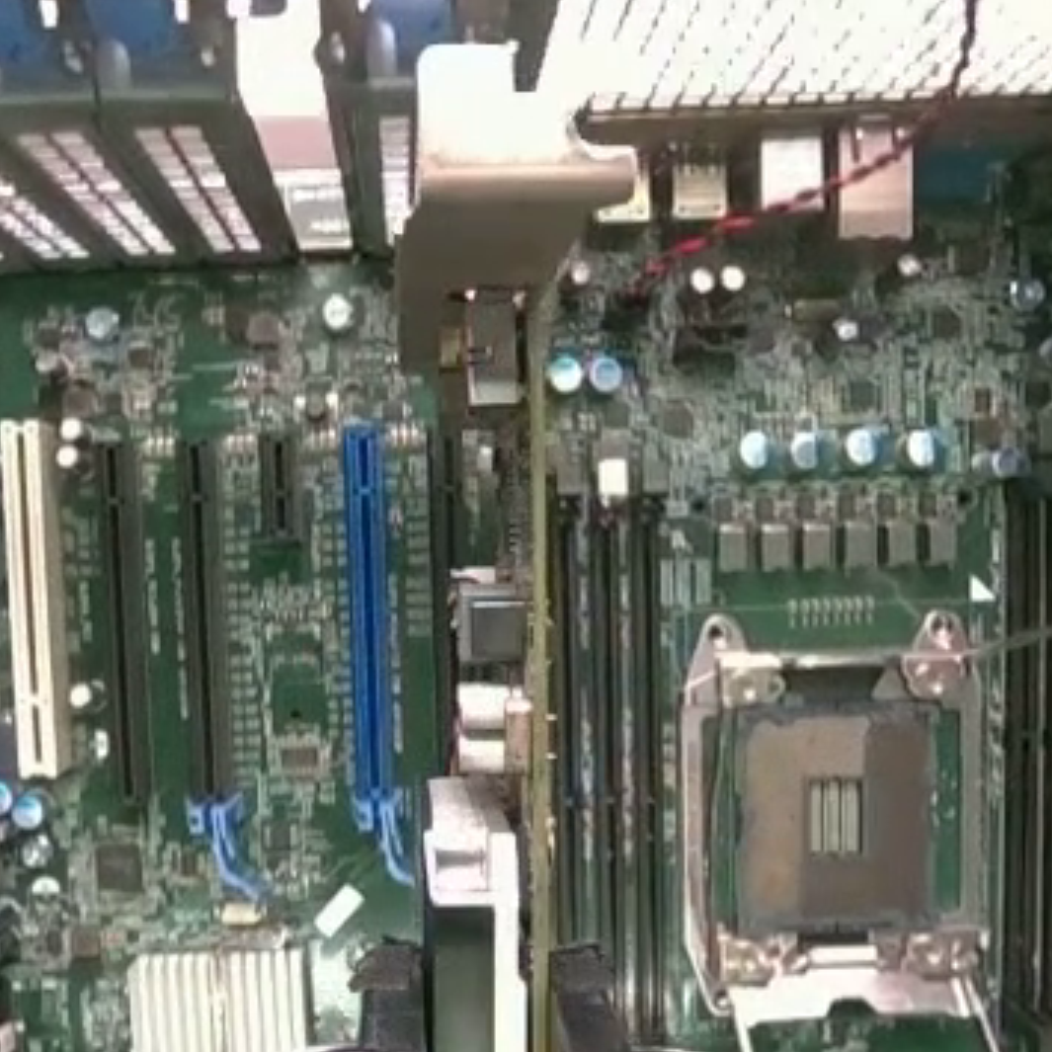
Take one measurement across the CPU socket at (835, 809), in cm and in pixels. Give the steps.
True span ≈ 7.8 cm
Edges: (684, 814), (986, 805)
Span in pixels = sqrt((986 - 684)^2 + (814 - 805)^2) = 302 px
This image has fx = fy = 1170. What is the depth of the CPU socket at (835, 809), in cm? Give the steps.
Distance from the camera = focal length * true span / span in pixels = 1170 * 7.8 / 302 = 30.2 cm
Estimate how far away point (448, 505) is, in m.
0.284
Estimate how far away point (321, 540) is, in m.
0.293
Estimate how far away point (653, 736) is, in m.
0.291
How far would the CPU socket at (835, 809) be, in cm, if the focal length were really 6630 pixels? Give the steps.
Distance from the camera = focal length * true span / span in pixels = 6630 * 7.8 / 302 = 171.2 cm
